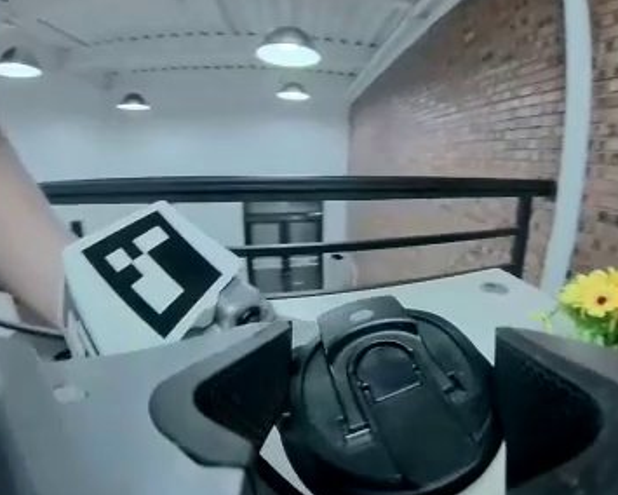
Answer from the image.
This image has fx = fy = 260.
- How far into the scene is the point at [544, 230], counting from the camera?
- 899 millimetres
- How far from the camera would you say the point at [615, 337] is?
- 146 millimetres
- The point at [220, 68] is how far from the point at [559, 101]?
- 5132 millimetres
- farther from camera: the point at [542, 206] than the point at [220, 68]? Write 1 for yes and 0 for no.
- 0
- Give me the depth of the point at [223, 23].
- 2842 millimetres
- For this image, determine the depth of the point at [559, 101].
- 674 millimetres
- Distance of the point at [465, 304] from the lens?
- 452 millimetres
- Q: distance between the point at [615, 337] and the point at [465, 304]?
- 305 millimetres
